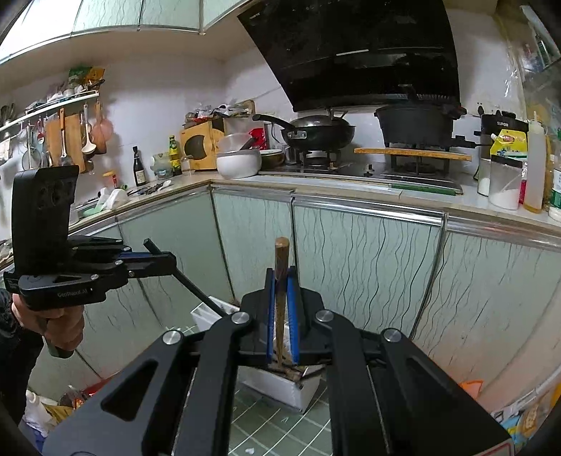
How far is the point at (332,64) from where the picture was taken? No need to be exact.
0.77 meters
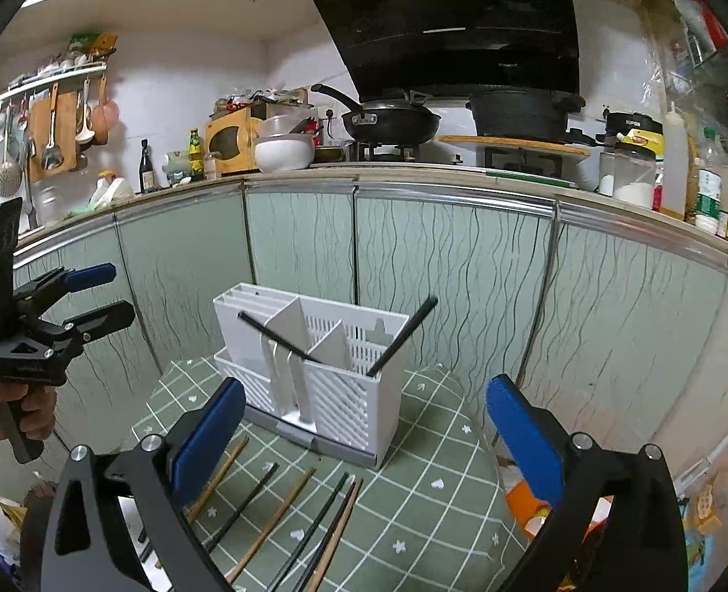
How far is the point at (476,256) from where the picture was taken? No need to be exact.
0.57 meters
